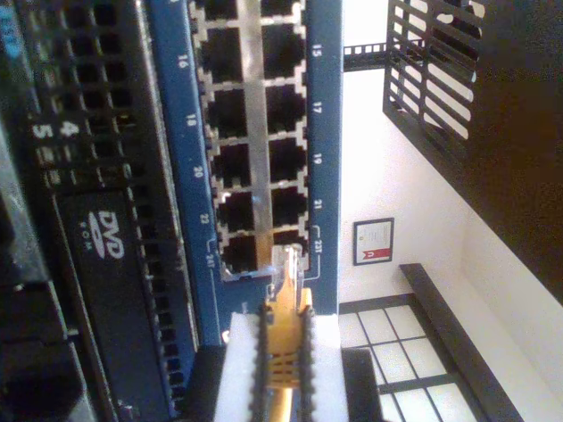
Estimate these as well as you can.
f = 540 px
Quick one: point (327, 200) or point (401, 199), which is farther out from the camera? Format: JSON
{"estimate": "point (401, 199)"}
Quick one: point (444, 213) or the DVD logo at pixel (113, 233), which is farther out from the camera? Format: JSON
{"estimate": "point (444, 213)"}
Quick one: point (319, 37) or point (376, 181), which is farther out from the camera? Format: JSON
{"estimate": "point (376, 181)"}
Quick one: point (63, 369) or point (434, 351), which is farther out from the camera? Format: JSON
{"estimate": "point (434, 351)"}
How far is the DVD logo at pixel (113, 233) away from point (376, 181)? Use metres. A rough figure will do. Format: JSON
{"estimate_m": 4.3}
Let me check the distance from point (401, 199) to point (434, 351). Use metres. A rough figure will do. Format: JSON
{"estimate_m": 1.2}
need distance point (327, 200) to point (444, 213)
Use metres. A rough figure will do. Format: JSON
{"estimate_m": 4.7}
